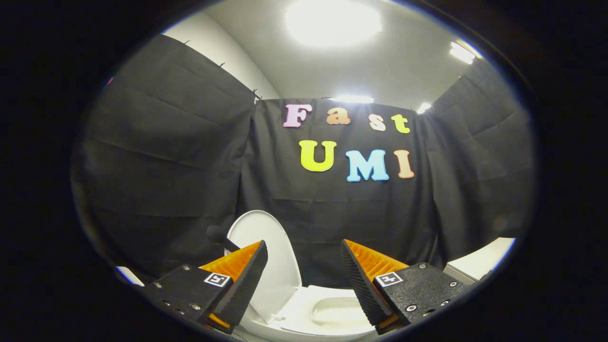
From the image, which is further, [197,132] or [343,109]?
[343,109]

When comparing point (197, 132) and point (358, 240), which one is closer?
point (197, 132)

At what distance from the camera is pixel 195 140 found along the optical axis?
30.80 inches

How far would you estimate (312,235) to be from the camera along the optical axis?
1049 mm

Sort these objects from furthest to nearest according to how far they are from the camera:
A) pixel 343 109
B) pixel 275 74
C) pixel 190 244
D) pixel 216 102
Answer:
pixel 275 74, pixel 343 109, pixel 216 102, pixel 190 244

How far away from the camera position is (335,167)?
4.127 feet

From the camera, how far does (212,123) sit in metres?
0.918

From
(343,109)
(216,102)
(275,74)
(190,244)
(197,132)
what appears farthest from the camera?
(275,74)

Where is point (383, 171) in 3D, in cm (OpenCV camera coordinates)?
(62.7, -5.8, 121.5)

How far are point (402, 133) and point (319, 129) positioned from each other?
0.838 m

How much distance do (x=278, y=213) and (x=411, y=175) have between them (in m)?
1.180

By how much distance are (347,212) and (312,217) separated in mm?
271

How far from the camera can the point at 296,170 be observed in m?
1.230

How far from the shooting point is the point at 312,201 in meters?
1.152

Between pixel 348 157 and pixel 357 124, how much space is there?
1.448 ft

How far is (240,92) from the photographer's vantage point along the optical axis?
1.224m

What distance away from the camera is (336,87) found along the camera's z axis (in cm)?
240.3

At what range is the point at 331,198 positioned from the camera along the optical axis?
3.808 feet

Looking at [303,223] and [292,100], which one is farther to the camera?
[292,100]

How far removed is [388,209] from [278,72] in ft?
10.060

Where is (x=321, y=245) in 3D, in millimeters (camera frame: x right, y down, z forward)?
(89, 562, 1022)

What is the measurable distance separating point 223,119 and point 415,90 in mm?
2872

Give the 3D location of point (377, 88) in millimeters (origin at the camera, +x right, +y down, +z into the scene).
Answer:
(1202, -1786, 2103)
